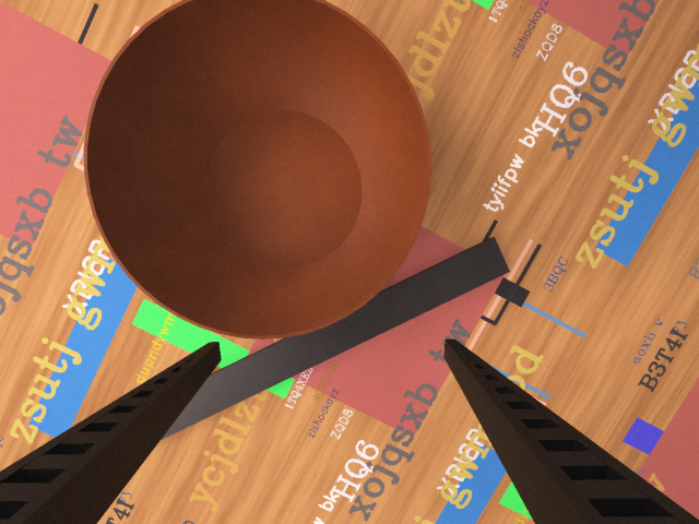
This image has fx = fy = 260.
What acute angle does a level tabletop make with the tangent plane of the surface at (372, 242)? 51°.
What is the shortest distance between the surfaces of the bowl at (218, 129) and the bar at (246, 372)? 0.9 inches.
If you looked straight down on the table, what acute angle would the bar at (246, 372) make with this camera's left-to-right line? 26°.
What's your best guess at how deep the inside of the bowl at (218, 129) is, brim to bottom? 1.7 inches.
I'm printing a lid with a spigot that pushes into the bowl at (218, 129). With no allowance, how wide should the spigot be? 5.3 inches.
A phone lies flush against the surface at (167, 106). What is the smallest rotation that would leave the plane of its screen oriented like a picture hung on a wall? 29°.
